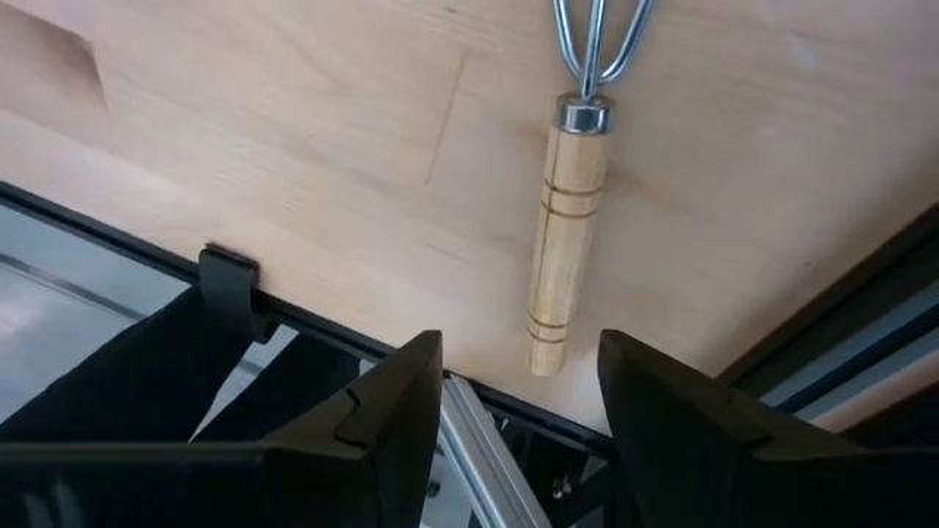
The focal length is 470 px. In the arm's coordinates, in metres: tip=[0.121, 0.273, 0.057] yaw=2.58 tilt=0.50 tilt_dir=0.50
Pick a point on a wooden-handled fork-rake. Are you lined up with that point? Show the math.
Wooden-handled fork-rake: pixel (565, 220)
Going straight down, the gripper lands at: (544, 232)
Offset right in the image ≈ 0.006 m
Offset up in the image ≈ 0.006 m
Image right, in the arm's axes = (cos(yaw), sin(yaw)) = (cos(2.58), sin(2.58)) = (-0.846, 0.533)
Image up, in the arm's axes = (-sin(yaw), cos(yaw)) = (-0.533, -0.846)
Move = offset right · image right + offset up · image up = 0.006 · (-0.846, 0.533) + 0.006 · (-0.533, -0.846) = (-0.008, -0.002) m
New position = tip + move = (0.121, 0.273) + (-0.008, -0.002) = (0.113, 0.271) m
Length of the move = √((-0.008)² + (-0.002)²) = 0.008 m
Lined up (within 0.02 m)? 0.008 < 0.02, so yes
